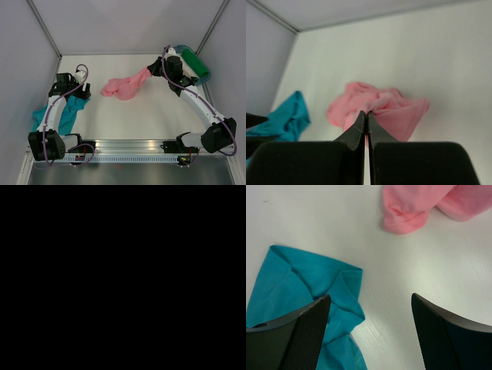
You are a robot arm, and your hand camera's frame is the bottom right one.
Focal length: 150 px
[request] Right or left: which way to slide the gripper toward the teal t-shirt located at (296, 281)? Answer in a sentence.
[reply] In this image, the teal t-shirt located at (296, 281) sits on the gripper's left.
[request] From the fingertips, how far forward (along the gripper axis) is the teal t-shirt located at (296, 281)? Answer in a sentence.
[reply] Counting only the direction the gripper points, the teal t-shirt located at (296, 281) is ahead of the jaw tips by 9.1 cm.
